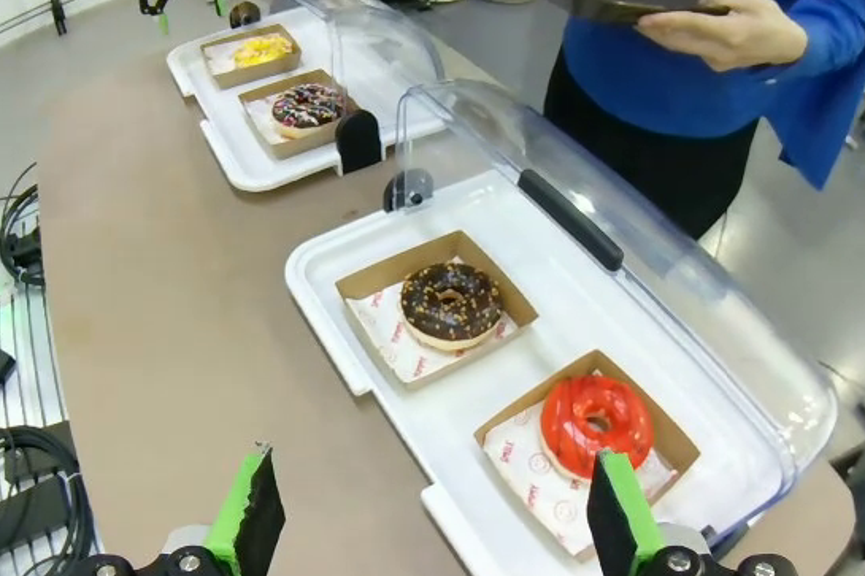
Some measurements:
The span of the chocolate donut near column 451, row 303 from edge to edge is 3.5 inches.
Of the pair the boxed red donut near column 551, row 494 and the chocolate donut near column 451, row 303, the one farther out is the chocolate donut.
